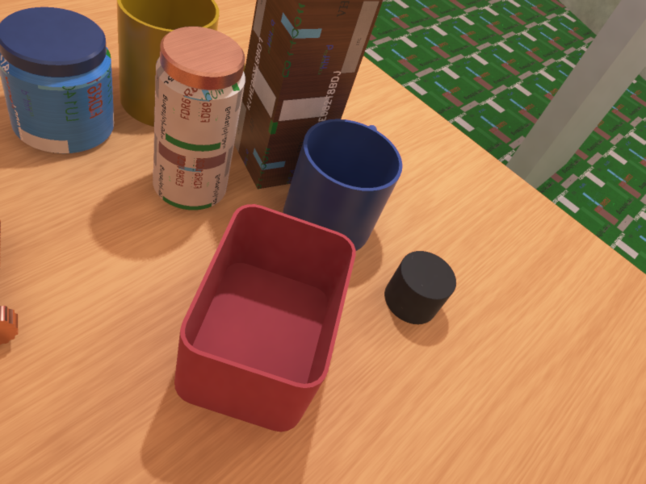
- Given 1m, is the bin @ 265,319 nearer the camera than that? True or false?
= true
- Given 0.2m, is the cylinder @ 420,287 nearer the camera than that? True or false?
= false
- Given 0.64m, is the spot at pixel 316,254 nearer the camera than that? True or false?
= true
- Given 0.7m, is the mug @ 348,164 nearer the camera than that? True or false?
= true
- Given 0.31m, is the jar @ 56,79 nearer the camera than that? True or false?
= false
